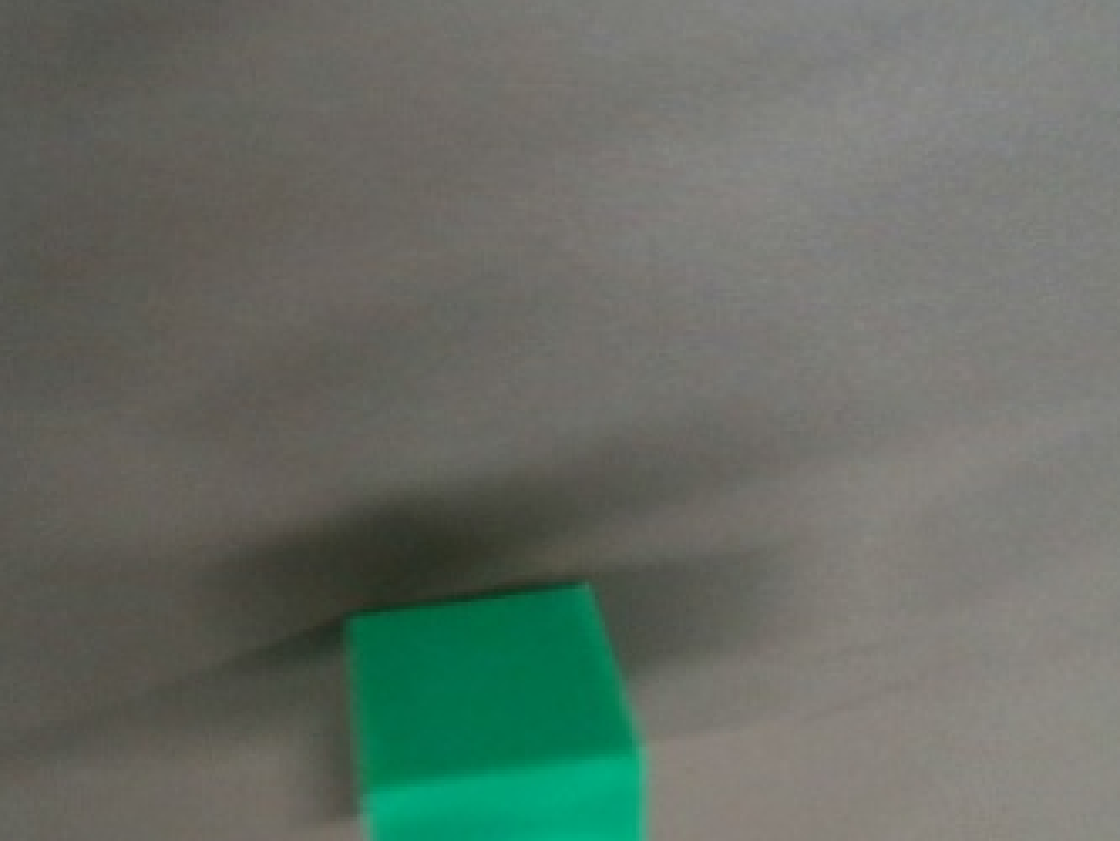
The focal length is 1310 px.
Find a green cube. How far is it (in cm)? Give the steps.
Pixel: (499, 775)
Edge pixels: (362, 799), (642, 759)
Size in the image = √((642 - 362)² + (799 - 759)²) = 283 px
True size ≈ 3.5 cm
Distance = focal length · true size / size in the image = 1310 · 3.5 / 283 = 16.2 cm
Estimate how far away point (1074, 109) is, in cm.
16.8
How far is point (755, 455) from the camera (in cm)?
19.0
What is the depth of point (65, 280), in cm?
16.6
